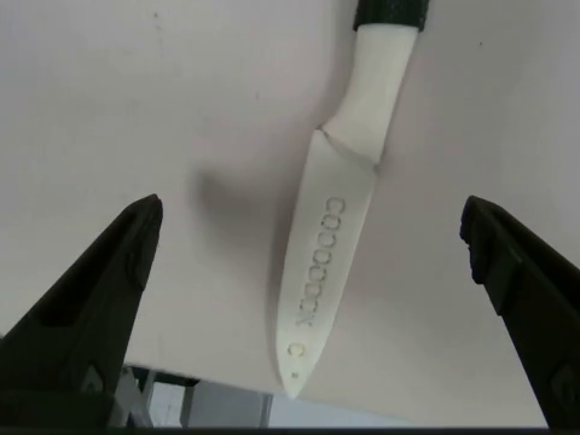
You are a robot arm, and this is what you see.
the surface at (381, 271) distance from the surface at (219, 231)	6.2 cm
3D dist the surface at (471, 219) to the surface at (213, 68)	9.1 cm
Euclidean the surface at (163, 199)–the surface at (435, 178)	9.4 cm
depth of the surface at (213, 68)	12.0 cm
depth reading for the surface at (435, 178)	13.8 cm
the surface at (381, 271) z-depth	14.8 cm
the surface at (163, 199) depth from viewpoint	13.3 cm
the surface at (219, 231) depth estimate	13.8 cm
